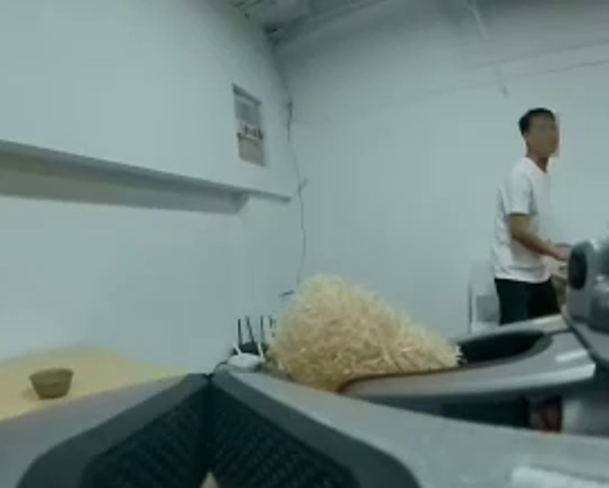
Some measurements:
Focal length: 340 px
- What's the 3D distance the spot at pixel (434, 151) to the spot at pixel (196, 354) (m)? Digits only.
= 2.066
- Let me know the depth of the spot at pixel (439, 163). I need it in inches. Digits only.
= 96.0
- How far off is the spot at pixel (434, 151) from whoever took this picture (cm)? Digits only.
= 243.9
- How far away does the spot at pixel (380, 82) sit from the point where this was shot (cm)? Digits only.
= 248.6
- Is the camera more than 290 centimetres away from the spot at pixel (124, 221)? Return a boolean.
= False
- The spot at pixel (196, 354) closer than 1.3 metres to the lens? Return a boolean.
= False
